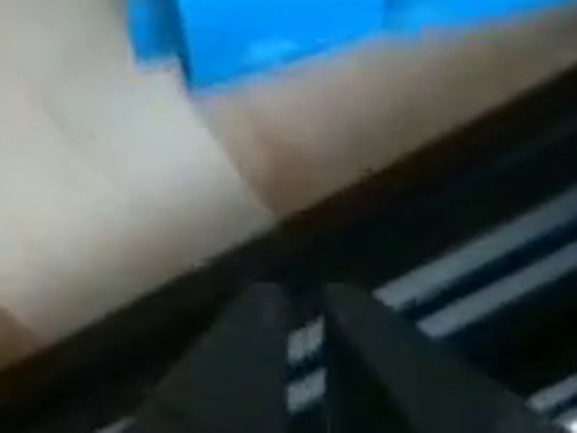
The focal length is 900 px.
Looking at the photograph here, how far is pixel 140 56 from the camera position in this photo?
0.104 metres

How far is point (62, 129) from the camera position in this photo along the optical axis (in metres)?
0.115

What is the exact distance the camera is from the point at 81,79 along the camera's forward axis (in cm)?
11.0

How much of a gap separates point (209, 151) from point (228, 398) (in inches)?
2.10

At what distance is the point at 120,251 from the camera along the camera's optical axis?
0.439ft

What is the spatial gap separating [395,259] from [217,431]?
7.1 cm

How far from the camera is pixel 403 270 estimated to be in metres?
0.139

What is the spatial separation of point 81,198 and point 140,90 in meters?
0.020

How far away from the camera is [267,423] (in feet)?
0.242

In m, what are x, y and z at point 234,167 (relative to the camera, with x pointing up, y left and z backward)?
(0.007, 0.008, -0.128)

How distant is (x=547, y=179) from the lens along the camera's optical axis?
135 millimetres

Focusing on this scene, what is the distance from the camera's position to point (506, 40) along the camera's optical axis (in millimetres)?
126

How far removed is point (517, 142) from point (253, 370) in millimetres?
68

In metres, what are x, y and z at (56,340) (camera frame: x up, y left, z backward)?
(-0.020, 0.037, -0.144)

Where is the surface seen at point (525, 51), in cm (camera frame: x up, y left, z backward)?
(2.3, -3.3, -12.9)

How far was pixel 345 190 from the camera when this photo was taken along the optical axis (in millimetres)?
139
